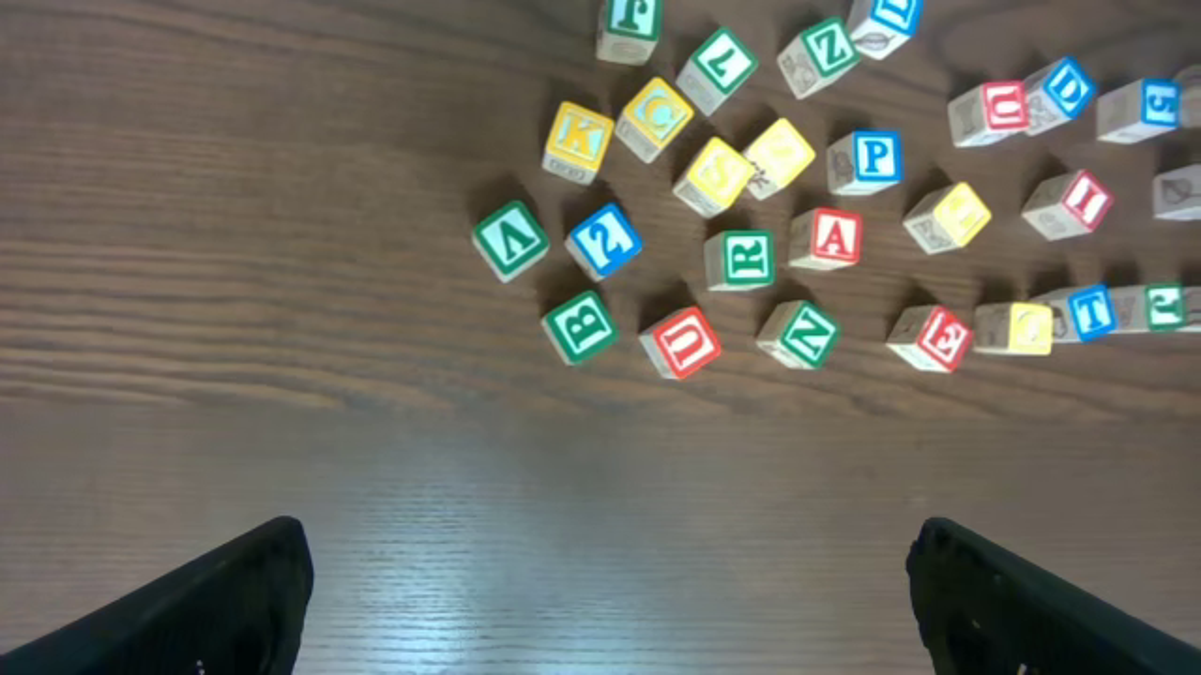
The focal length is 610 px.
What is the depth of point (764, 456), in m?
0.368
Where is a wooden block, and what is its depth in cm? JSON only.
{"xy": [819, 57], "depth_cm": 35.0}
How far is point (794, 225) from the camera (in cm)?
37.1
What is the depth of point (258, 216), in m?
0.322
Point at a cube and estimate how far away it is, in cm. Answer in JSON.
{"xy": [603, 240], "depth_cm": 32.4}
